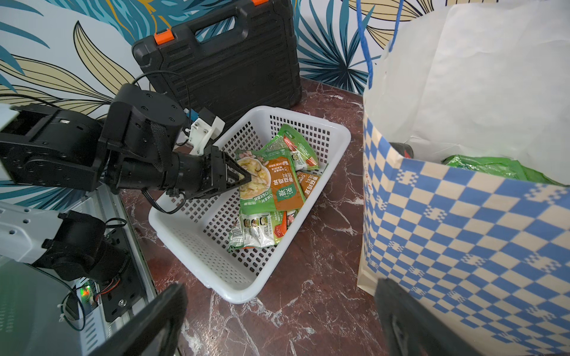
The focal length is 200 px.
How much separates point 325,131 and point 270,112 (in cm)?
15.0

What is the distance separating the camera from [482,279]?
0.156m

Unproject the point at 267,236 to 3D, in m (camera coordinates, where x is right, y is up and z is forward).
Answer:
(-0.025, -0.110, 0.384)

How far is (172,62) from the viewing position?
0.435m

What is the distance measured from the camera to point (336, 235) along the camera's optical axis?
0.386 m

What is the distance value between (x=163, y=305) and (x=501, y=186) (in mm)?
174

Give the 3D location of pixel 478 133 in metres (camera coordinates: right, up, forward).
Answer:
(0.325, 0.064, 0.326)

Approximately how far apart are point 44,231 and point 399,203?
477 millimetres

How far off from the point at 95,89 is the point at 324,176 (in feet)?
1.993

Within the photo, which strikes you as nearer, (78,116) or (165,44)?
(78,116)

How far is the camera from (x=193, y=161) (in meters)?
0.309

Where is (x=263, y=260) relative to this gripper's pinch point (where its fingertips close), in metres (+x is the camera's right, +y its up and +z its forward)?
(-0.032, -0.099, 0.283)

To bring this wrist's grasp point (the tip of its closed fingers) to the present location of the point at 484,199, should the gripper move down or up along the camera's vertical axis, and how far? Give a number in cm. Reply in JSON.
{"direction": "up", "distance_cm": 3.7}

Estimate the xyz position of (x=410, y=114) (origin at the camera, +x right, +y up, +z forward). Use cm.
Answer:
(22.7, 9.8, 34.7)

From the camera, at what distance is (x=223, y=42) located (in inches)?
18.12

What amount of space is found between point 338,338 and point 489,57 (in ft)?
1.336

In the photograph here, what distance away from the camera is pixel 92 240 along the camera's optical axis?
0.347m

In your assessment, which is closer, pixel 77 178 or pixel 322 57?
pixel 77 178

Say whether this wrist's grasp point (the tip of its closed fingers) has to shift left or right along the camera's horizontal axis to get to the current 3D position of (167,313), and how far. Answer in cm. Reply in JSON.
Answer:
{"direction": "left", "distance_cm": 4.7}

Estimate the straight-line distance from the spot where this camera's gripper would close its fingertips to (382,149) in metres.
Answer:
0.109

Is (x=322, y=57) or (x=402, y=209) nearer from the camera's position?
(x=402, y=209)

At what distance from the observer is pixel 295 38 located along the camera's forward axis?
523 millimetres

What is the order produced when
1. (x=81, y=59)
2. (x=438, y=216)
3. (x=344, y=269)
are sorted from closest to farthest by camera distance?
(x=438, y=216) < (x=344, y=269) < (x=81, y=59)

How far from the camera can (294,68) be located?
0.567 m

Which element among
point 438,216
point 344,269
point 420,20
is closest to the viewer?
point 438,216

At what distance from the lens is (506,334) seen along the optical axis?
0.177 meters

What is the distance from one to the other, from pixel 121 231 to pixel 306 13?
77.8 centimetres
